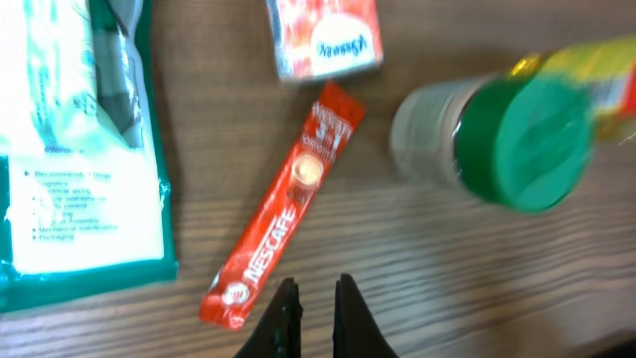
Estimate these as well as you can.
Query: Gripper-to-orange-red plastic snack packet at [336, 115] alignment offset, please. (in centimeters) Roughly is fine. Leave out the unit. Count right and down as positive.
Result: [1, -2]
Query: Distance the end effector must still advance to come level with the green packet at [86, 247]? (in centimeters) Roughly is fine. Leave out the unit.
Result: 5
Query: side-to-side offset of the green packet at [86, 247] from fingertips
(in centimeters) Roughly is fine. Leave out the unit. Count right as positive.
Result: -11
Query: How far must the end effector move forward until its tips are level with the orange-red plastic snack packet at [336, 115]? (in centimeters) Roughly is fine. Leave out the unit.
Result: 12
